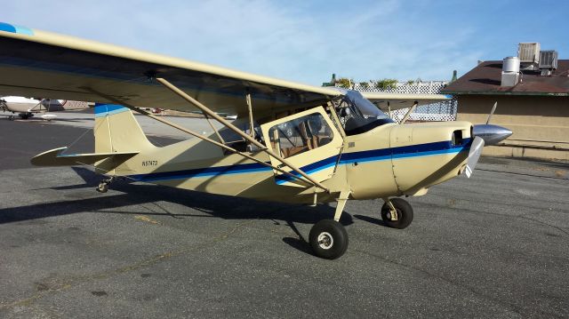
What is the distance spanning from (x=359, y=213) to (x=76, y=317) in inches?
206

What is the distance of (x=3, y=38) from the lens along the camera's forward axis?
3061mm

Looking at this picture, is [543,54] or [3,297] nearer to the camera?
[3,297]

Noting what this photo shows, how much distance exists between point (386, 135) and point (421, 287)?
1944 millimetres

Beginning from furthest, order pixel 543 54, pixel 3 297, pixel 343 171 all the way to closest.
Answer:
1. pixel 543 54
2. pixel 343 171
3. pixel 3 297

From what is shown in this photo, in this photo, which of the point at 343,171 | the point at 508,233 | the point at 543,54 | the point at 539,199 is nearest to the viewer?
the point at 343,171

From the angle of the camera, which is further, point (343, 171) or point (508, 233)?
point (508, 233)

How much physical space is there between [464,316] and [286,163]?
2.68m

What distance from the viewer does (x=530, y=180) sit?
1249 cm

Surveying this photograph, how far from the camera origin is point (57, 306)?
359cm

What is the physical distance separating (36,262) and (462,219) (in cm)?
675

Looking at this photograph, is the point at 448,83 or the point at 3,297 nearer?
the point at 3,297

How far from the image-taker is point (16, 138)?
1981 cm

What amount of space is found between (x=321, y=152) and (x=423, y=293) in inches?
88.6

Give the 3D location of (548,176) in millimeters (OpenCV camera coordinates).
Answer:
(8950, 574, 13625)

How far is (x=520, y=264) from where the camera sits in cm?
511

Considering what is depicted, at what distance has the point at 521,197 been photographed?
31.9 feet

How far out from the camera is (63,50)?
350 cm

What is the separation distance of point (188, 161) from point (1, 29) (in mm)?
4319

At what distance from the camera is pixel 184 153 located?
722 centimetres

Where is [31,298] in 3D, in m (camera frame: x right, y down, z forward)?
(-2.36, 1.29, 3.74)

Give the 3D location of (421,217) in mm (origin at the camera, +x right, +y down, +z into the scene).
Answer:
(2542, 1069, 7426)

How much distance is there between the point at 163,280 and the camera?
425 centimetres
